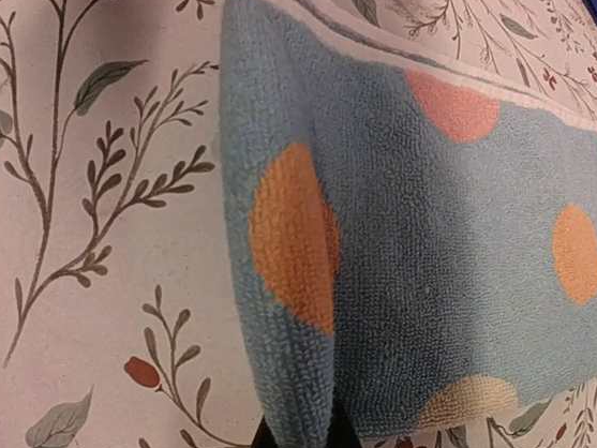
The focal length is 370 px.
### How far into the scene is the spot at pixel 233,431, counting from the camera?
3.7 inches.

### Find the distance between the spot at pixel 465,314 and the camera.
4.1 inches.

### Camera distance of the spot at pixel 417,181?
4.3 inches.

